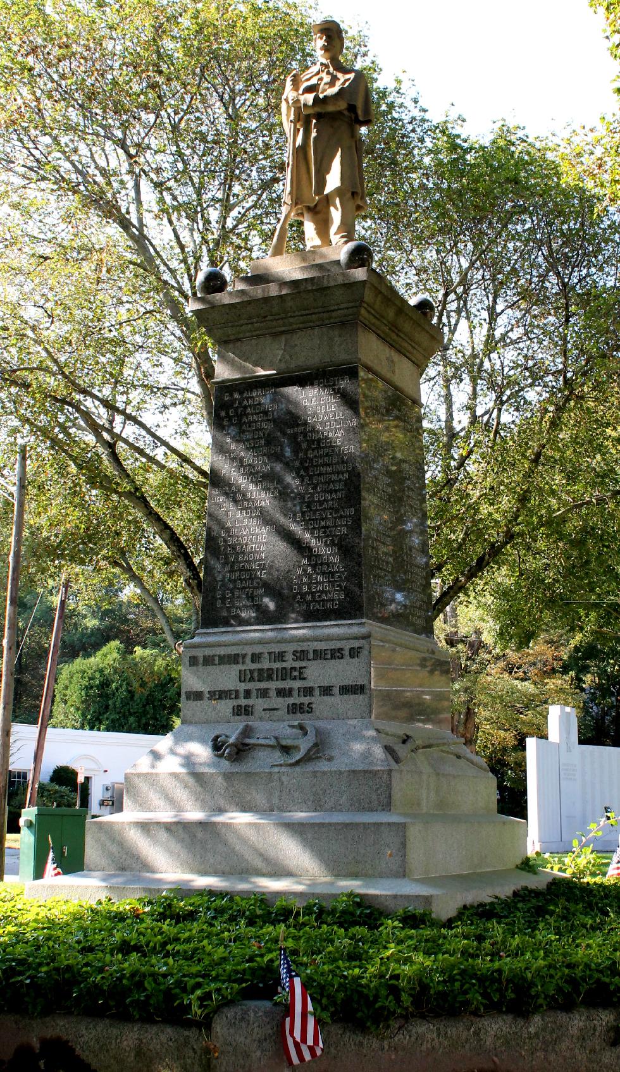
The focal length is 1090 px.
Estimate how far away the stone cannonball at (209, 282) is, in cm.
918.8
